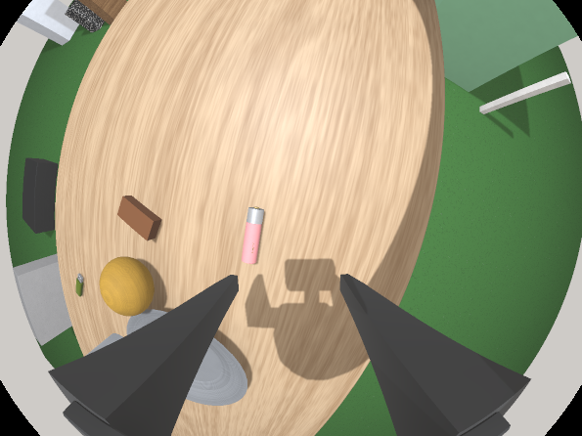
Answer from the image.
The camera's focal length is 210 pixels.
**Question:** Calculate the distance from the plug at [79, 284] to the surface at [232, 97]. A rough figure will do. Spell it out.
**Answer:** Thirty-seven centimetres

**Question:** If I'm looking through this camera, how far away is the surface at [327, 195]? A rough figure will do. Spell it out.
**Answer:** Nineteen centimetres

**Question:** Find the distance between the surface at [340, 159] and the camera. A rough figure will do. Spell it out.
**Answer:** Eighteen centimetres

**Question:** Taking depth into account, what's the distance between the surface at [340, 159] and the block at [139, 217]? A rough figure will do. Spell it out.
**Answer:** Twenty-one centimetres

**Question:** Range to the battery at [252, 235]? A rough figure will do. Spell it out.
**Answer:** Eighteen centimetres

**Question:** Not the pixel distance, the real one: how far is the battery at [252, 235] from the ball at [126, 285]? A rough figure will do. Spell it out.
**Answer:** Fourteen centimetres

